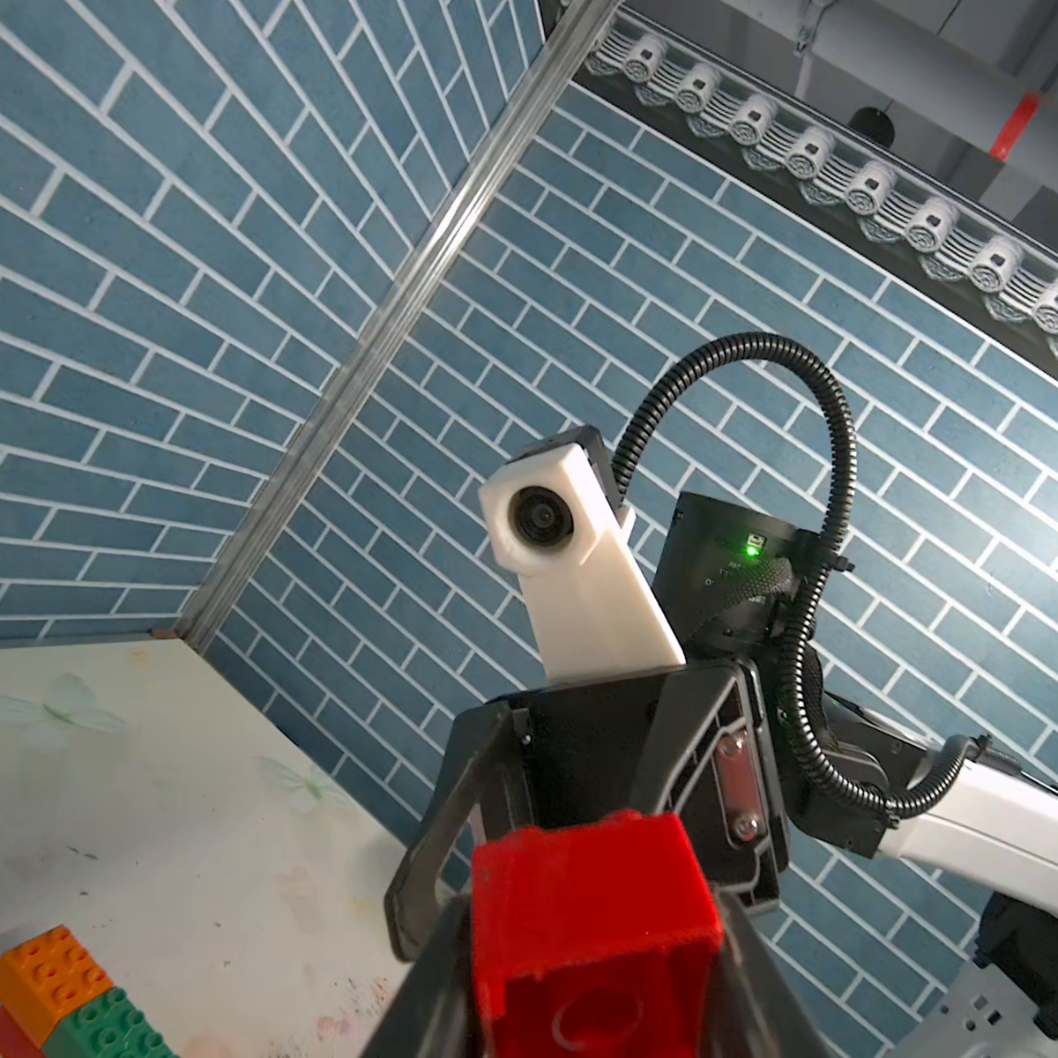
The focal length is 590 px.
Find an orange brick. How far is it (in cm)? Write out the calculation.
Position in the image: (44, 979)
Edges: (16, 947), (72, 1012)
Size in pixels = √((72 - 16)² + (1012 - 947)²) = 86 px
Physical size ≈ 4.5 cm
Distance from the camera = focal length × physical size / size in pixels = 590 × 4.5 / 86 = 30.9 cm
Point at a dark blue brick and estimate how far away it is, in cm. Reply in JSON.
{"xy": [9, 82], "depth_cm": 35.8}
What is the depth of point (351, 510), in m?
0.756
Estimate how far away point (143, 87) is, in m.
0.411
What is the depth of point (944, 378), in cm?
64.4
